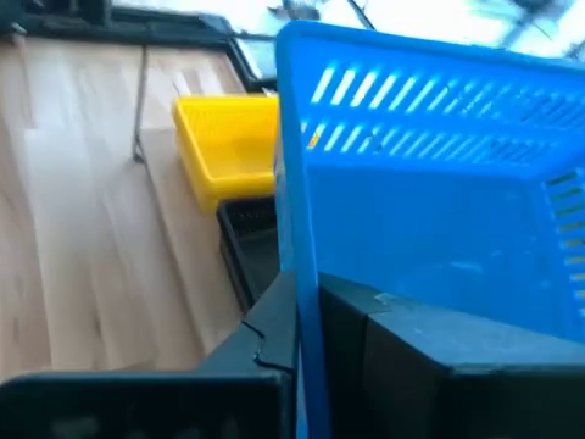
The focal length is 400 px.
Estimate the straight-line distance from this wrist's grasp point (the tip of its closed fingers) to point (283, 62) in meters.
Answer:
0.069

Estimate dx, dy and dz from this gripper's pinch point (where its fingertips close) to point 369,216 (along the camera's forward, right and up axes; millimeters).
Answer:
(88, 35, 20)

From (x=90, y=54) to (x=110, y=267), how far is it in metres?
0.340

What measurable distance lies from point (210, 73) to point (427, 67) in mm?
530

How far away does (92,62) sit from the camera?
1.753ft

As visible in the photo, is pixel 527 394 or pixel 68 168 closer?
pixel 527 394

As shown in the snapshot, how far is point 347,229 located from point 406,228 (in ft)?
0.106

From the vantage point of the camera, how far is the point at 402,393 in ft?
0.163

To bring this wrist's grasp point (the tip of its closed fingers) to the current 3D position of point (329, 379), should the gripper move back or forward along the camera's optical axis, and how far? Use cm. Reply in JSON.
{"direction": "back", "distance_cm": 2.6}

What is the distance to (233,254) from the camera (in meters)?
0.402

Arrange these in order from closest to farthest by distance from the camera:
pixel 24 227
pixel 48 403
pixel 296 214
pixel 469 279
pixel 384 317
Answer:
pixel 48 403 → pixel 384 317 → pixel 296 214 → pixel 469 279 → pixel 24 227

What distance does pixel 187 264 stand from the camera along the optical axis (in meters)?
0.423

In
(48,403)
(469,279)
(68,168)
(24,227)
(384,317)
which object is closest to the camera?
(48,403)

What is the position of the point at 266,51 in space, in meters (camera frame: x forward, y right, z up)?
(0.698, -0.047, 0.297)

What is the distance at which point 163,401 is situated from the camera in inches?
1.30

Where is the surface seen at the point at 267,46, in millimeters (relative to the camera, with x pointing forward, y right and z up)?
(707, -46, 310)

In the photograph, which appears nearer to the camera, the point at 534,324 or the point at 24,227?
the point at 534,324

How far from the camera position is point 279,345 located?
0.212 feet

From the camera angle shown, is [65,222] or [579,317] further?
[65,222]

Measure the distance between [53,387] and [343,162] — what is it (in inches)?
7.11

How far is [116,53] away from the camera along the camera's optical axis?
56.2 cm

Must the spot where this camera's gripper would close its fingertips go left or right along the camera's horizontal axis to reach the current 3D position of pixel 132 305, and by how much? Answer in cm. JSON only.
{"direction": "left", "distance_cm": 16.0}

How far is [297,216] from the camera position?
10.3 cm

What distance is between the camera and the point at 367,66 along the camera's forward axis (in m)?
0.152

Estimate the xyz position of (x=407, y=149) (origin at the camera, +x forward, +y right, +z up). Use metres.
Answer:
(0.202, 0.057, 0.035)

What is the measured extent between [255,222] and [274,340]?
15.10 inches

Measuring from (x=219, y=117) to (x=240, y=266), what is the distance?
181mm
